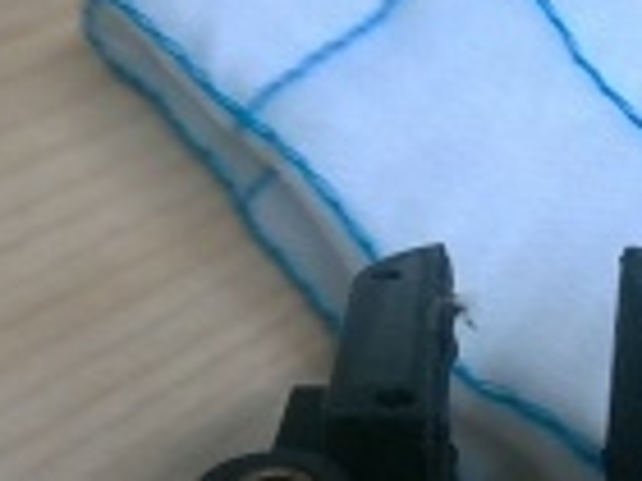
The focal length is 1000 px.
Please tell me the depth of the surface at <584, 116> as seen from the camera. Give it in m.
0.14 m
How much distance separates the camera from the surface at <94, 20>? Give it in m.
0.16 m
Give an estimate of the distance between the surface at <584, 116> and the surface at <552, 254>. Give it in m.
0.03 m
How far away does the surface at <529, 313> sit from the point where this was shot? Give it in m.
0.11 m
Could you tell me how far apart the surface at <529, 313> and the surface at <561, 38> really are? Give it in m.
0.05 m
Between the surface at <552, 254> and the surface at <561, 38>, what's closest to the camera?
The surface at <552, 254>
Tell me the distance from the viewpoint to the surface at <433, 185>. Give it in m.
0.13 m
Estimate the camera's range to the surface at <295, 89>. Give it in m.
0.14 m
